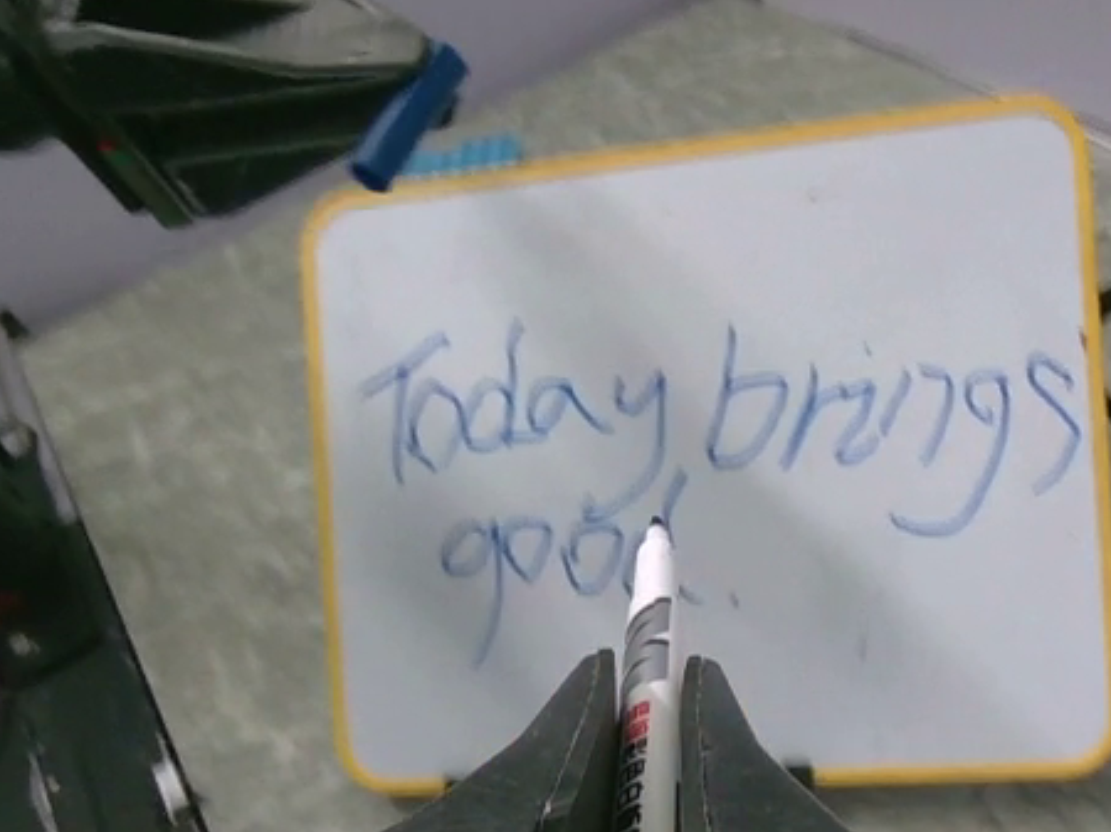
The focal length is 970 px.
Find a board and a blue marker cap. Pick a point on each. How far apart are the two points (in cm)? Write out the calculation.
Board: at (808, 344), depth ≈ 41.4 cm
Blue marker cap: at (425, 97), depth ≈ 23.1 cm
Difference in the image plane ≈ 11.6 cm
Depth difference = 41.4 - 23.1 = 18.3 cm
Total distance = sqrt(difference in the image plane^2 + depth difference^2) = sqrt(11.6^2 + 18.3^2) = 21.7 cm
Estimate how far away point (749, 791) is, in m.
0.094
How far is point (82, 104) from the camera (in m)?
0.232
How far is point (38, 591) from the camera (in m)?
0.580
